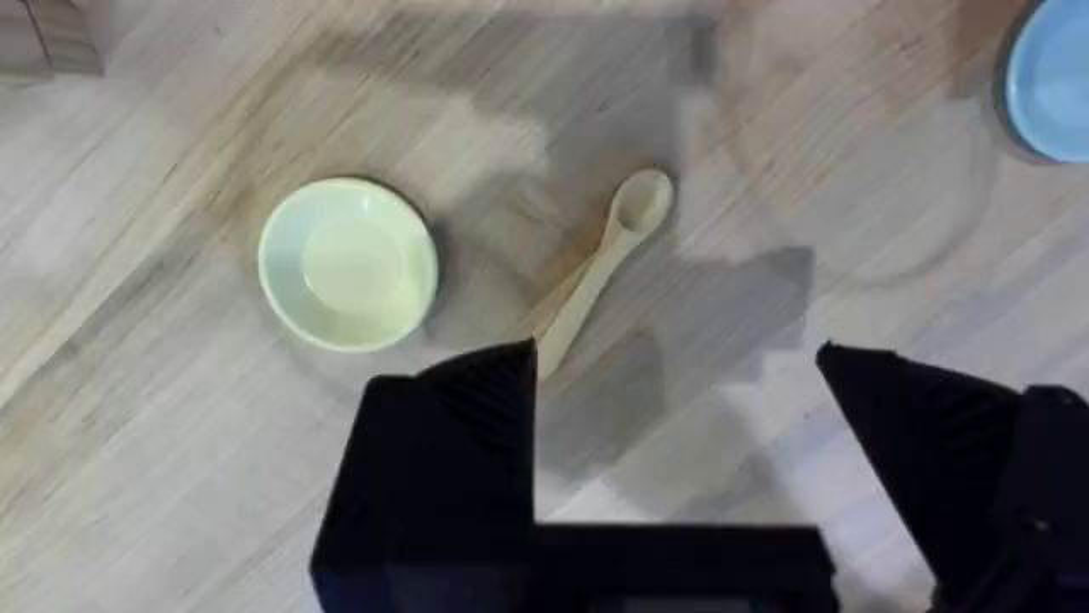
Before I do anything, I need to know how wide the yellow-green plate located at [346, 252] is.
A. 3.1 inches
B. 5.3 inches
A. 3.1 inches
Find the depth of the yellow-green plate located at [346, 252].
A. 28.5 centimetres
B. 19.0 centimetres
A. 28.5 centimetres
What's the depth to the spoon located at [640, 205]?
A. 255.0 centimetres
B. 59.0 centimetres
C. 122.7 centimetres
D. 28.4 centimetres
D. 28.4 centimetres
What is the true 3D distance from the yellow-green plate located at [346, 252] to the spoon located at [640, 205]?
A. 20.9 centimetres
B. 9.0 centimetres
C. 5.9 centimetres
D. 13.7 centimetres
D. 13.7 centimetres
